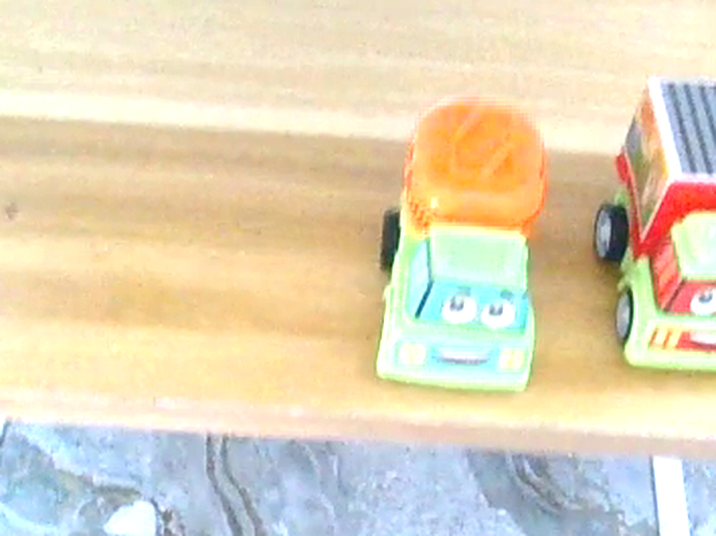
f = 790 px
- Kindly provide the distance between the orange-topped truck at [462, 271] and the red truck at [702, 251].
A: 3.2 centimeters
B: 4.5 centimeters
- B
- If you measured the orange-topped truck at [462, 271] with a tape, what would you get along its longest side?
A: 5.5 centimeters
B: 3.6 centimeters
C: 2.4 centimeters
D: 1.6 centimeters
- A
